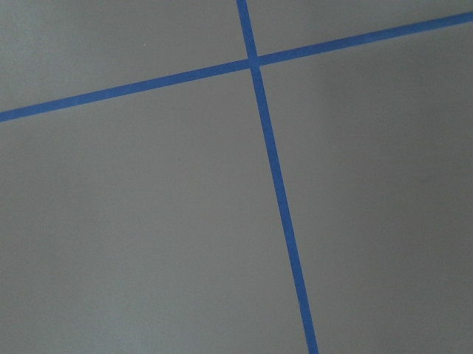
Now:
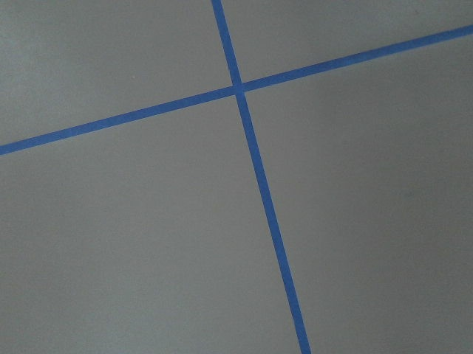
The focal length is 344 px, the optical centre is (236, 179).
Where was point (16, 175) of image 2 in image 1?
[19, 143]
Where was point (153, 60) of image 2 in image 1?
[165, 28]
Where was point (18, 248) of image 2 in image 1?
[19, 218]
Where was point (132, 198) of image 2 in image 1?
[139, 172]
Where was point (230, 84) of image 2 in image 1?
[246, 57]
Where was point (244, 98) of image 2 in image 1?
[259, 72]
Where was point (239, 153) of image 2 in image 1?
[252, 129]
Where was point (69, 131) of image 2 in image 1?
[76, 99]
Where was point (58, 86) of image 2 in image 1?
[65, 51]
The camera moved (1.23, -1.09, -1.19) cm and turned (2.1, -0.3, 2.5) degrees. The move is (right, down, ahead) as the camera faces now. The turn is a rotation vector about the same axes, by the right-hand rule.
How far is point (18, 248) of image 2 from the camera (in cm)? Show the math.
Same point in image 1: (19, 218)
Lens distortion: small
Without the rotation = (19, 218) rotated by (-2.1, 0.3, -2.5) degrees = (23, 240)
Disparity in y = 240 − 248 = -8 px, too small to triangulate
Depth ≈ 36.9 cm
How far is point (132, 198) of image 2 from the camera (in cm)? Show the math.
Same point in image 1: (139, 172)
Lens distortion: small
Without the rotation = (139, 172) rotated by (-2.1, 0.3, -2.5) degrees = (141, 189)
Disparity in x = 141 − 132 = 9 px, too small to triangulate
Depth ≈ 36.7 cm
